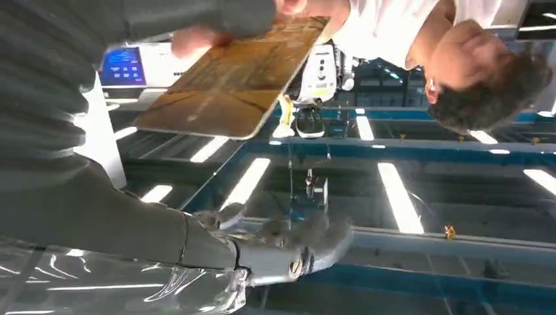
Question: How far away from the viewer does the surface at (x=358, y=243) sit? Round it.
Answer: 225 centimetres, roughly.

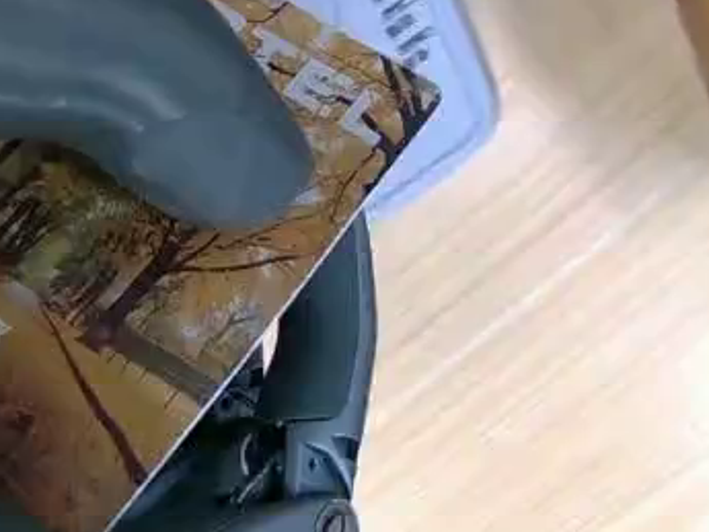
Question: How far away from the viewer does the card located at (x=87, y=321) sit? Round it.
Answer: 11 centimetres, roughly.

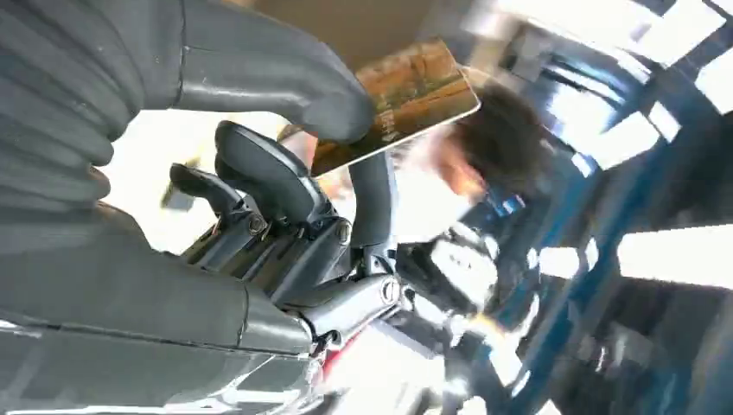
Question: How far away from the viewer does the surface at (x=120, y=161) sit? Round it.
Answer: 43 centimetres, roughly.

